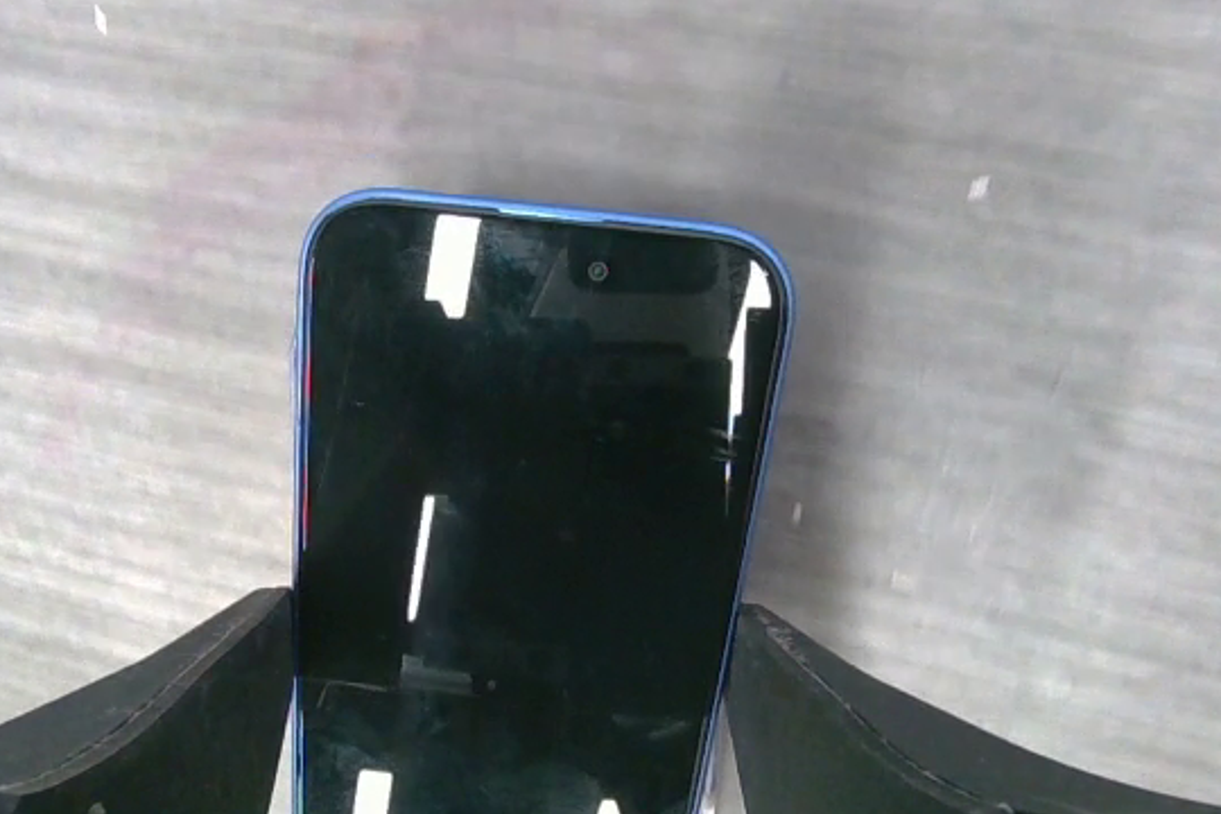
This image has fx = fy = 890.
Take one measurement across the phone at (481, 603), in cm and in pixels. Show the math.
Actual size ~ 7.1 cm
Edge pixels: (294, 580), (731, 634)
Apparent size = sqrt((731 - 294)**2 + (634 - 580)**2) = 440 px
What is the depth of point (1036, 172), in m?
0.134
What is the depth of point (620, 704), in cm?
14.4
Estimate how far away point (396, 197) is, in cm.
12.7
